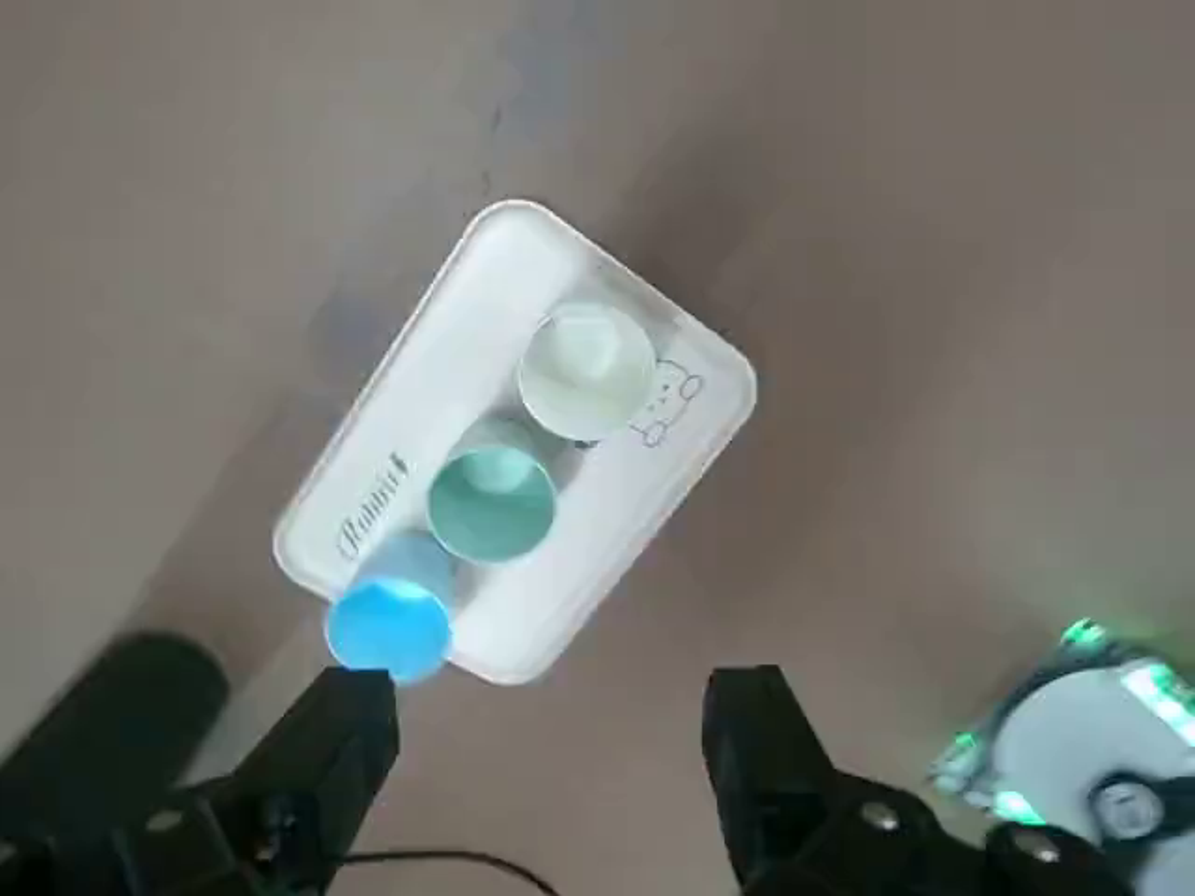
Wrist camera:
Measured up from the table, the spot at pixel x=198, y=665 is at 1.5 cm.
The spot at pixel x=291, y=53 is 0.0 cm above the table.
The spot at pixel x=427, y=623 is 6.4 cm above the table.
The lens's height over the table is 47.0 cm.
